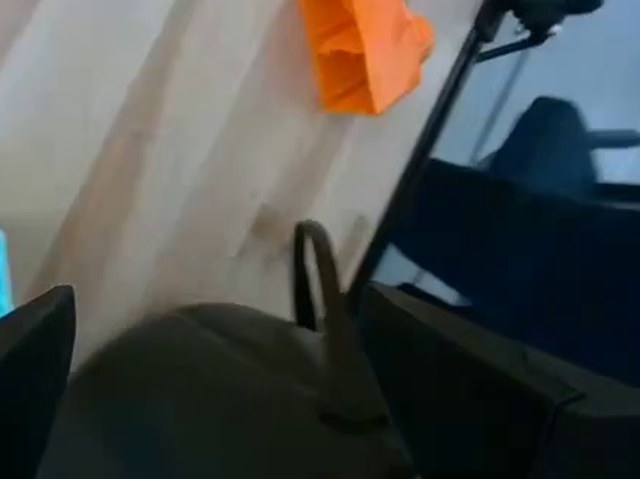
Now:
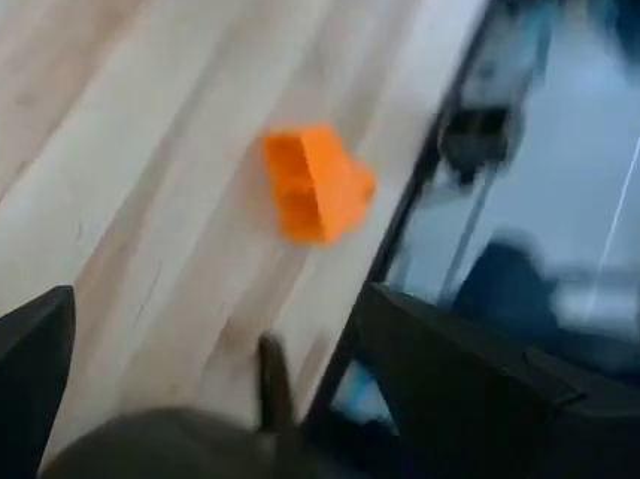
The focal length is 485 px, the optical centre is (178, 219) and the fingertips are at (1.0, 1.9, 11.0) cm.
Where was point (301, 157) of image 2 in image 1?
[347, 9]
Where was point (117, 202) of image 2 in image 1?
[128, 79]
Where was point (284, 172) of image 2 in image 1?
[325, 31]
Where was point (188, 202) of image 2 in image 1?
[214, 73]
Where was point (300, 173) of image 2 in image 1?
[344, 32]
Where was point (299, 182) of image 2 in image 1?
[342, 43]
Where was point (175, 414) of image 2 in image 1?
[208, 317]
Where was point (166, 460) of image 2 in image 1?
[201, 371]
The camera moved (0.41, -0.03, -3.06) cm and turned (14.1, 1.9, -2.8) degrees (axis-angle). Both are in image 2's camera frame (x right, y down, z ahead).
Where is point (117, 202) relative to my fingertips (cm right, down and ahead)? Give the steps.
Same point in image 1: (128, 79)
Lens distortion: small
With the camera's turn undone = (128, 79) rotated by (-14.1, -1.9, 2.8) degrees = (118, 199)
Parallax in y = 199 - 202 = -3 px, too small to triangulate
Estimated depth: about 22.1 cm
Right of the camera = (x - centre x) * depth / focal length = (117 - 178) * 22.1 / 485 = -2.8 cm
Down from the camera = (y - centre y) * depth / focal length = (202 - 219) * 22.1 / 485 = -0.8 cm
From the fingertips = (right, down, depth) - fingertips = (-2.8, -0.8, 22.1) - (1.0, 1.9, 11.0) = (-3.8, -2.7, 11.1) cm
Would the fingertips close on that exact spot? no
